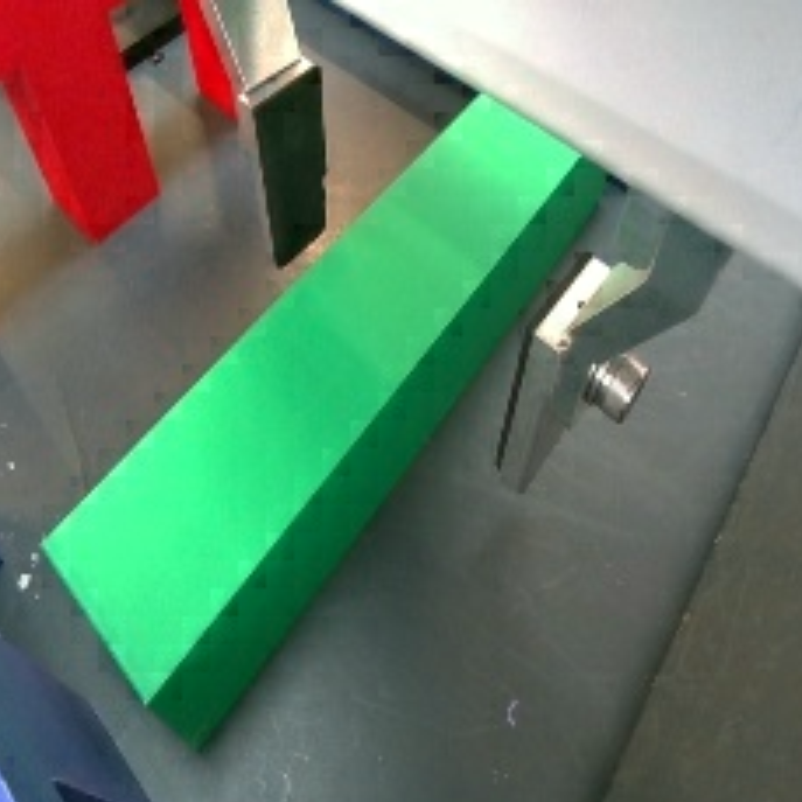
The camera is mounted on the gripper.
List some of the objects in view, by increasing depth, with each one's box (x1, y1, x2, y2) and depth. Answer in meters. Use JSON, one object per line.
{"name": "green rectangular block", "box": [46, 98, 602, 746], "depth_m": 0.112}
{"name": "red plastic block", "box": [179, 0, 238, 119], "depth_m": 0.229}

